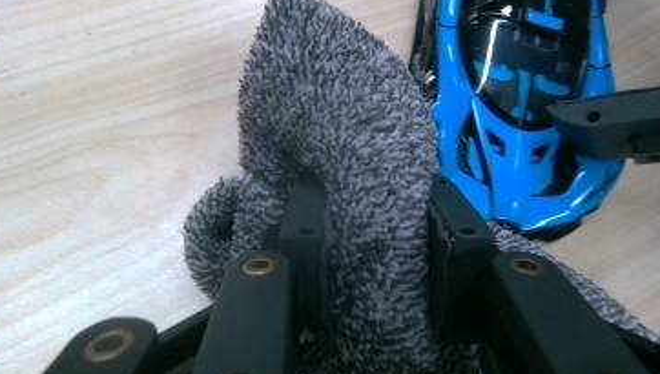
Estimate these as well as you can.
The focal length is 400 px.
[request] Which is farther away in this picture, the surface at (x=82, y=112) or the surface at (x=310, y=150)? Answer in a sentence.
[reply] I'd go with the surface at (x=82, y=112).
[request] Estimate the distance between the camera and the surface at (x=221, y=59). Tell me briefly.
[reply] Roughly 0.141 metres from the viewpoint.
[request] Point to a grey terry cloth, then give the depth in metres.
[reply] (x=338, y=143), 0.074 metres
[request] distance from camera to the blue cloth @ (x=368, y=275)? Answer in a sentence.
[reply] I don't see a blue cloth.
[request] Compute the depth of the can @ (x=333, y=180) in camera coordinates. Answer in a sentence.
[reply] I'd need a view that shows the can, and this one doesn't.
